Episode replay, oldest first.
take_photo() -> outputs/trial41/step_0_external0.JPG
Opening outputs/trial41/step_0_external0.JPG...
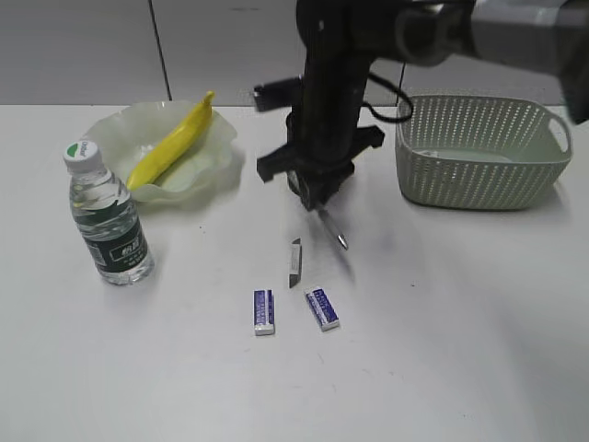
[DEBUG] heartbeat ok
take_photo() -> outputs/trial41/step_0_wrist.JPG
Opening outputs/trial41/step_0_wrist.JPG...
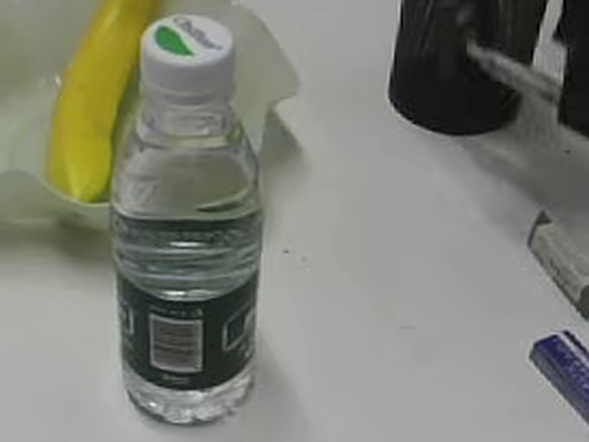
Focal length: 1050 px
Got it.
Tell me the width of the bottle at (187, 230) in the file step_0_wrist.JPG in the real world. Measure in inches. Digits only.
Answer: 2.2
